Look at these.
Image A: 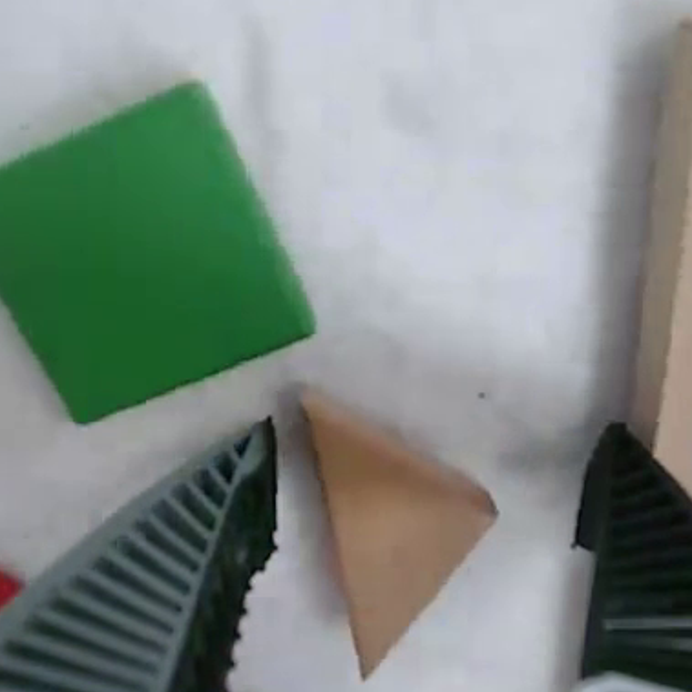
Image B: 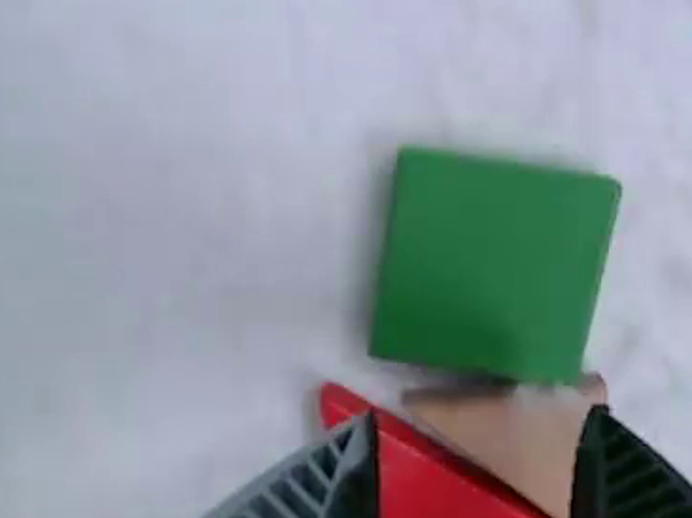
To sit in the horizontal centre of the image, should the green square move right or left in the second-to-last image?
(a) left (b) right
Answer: (b) right
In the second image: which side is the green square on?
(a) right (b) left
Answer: (a) right
